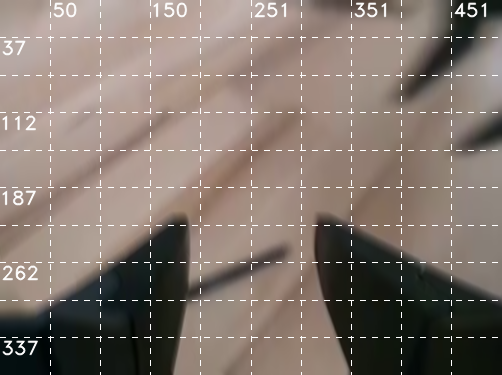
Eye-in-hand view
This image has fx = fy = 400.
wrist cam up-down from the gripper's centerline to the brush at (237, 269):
8.4 cm down.
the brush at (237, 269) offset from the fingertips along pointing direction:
11.0 cm.
